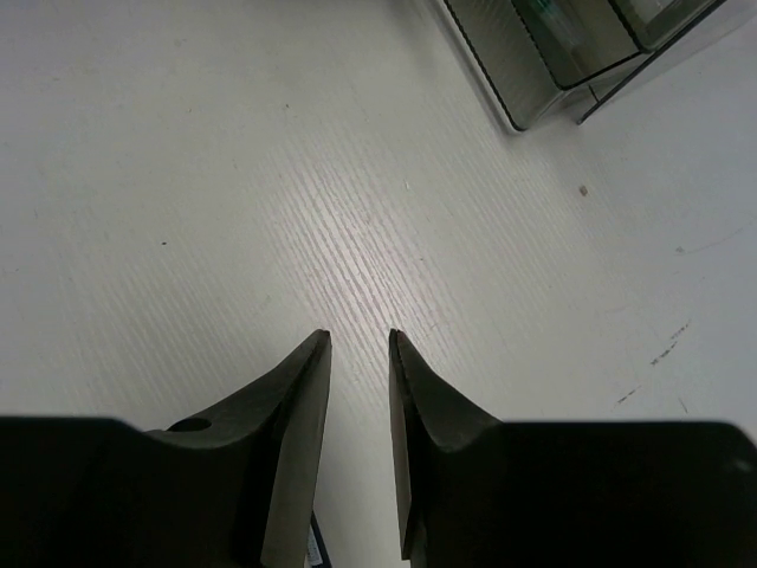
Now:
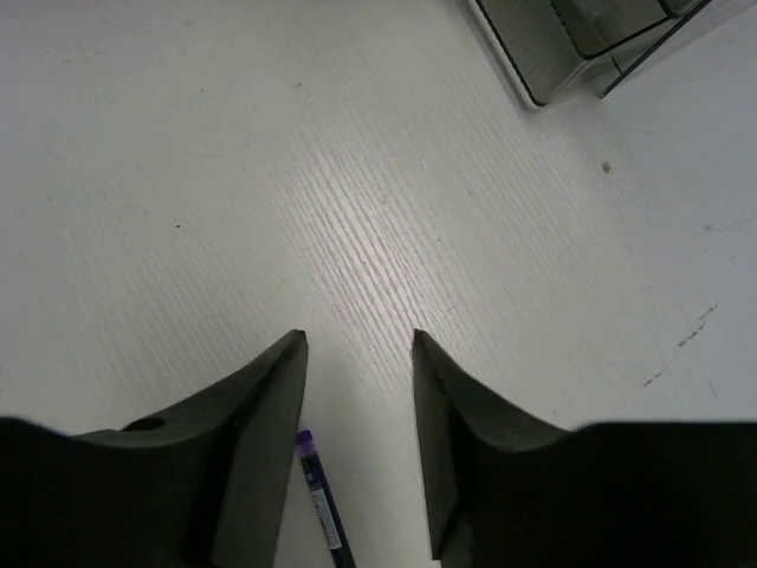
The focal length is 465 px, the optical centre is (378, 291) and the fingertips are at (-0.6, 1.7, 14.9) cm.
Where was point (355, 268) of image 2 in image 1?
[339, 285]
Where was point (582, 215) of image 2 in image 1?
[560, 237]
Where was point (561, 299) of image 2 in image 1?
[539, 319]
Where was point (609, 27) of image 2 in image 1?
[587, 58]
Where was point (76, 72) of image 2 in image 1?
[64, 90]
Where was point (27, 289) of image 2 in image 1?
[10, 304]
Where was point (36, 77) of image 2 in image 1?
[23, 93]
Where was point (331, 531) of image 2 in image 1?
[313, 548]
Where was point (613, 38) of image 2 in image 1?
[590, 68]
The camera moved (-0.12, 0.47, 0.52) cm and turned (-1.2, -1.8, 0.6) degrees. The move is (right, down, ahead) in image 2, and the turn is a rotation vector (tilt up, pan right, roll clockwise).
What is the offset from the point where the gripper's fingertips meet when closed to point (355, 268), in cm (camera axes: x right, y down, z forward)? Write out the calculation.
In image 1: (339, 285)
Lens distortion: small
With the camera's turn undone = (339, 285) rotated by (1.2, 1.8, -0.6) degrees = (354, 276)
Parallax in y = 276 - 268 = 8 px, too small to triangulate
Depth by eye ≈ 25.2 cm
Right of the camera = (x - centre x) * depth / focal length = (355 - 378) * 25.2 / 465 = -1.2 cm
Down from the camera = (y - centre y) * depth / focal length = (268 - 291) * 25.2 / 465 = -1.2 cm
From the fingertips = (right, down, depth) - fingertips = (-1.2, -1.2, 25.2) - (-0.6, 1.7, 14.9) = (-0.6, -2.9, 10.3) cm
Between the fingers? no
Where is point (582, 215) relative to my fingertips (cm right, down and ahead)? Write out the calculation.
In image 1: (560, 237)
Lens distortion: small
With the camera's turn undone = (560, 237) rotated by (1.2, 1.8, -0.6) degrees = (577, 224)
Parallax in y = 224 - 215 = 9 px, too small to triangulate
Depth by eye ≈ 27.1 cm
Right of the camera = (x - centre x) * depth / focal length = (582 - 378) * 27.1 / 465 = 11.9 cm
Down from the camera = (y - centre y) * depth / focal length = (215 - 291) * 27.1 / 465 = -4.4 cm
From the fingertips = (right, down, depth) - fingertips = (11.9, -4.4, 27.1) - (-0.6, 1.7, 14.9) = (12.5, -6.1, 12.2) cm
Between the fingers? no
